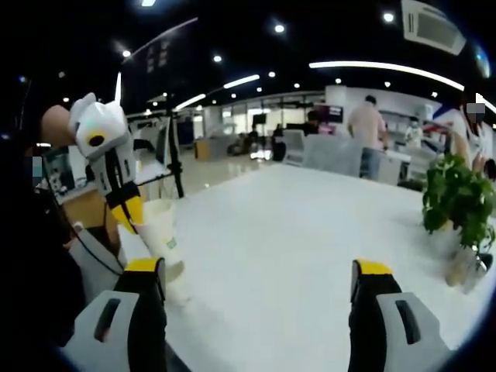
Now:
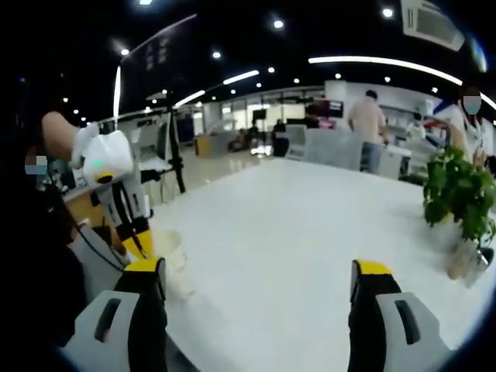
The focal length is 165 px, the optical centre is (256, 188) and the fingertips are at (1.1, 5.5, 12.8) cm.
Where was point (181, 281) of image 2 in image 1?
[179, 288]
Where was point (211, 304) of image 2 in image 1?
[210, 308]
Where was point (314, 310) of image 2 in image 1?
[313, 315]
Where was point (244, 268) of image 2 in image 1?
[242, 274]
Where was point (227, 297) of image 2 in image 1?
[225, 303]
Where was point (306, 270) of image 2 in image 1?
[305, 276]
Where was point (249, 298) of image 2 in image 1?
[247, 304]
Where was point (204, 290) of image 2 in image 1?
[203, 294]
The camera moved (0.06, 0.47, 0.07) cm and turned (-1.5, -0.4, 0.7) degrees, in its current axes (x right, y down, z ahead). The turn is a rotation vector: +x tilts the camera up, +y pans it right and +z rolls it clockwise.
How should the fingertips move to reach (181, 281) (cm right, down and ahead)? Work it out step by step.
Same point in image 1: (179, 288)
Lens distortion: too large to triangulate
Depth by eye ≈ 21.8 cm
Right of the camera ≈ -12.3 cm
Down from the camera ≈ 15.3 cm
From the fingertips = (right, down, depth) − fingertips = (-12.3, 15.3, 21.8) − (1.1, 5.5, 12.8) = (-13.4, 9.8, 9.0) cm
Between the fingers? no
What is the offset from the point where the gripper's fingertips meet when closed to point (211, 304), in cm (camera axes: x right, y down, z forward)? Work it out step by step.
Same point in image 1: (210, 308)
Lens distortion: too large to triangulate
Depth by eye ≈ 24.9 cm
Right of the camera ≈ -8.5 cm
Down from the camera ≈ 22.1 cm
From the fingertips = (right, down, depth) − fingertips = (-8.5, 22.1, 24.9) − (1.1, 5.5, 12.8) = (-9.6, 16.6, 12.1) cm
Between the fingers? no
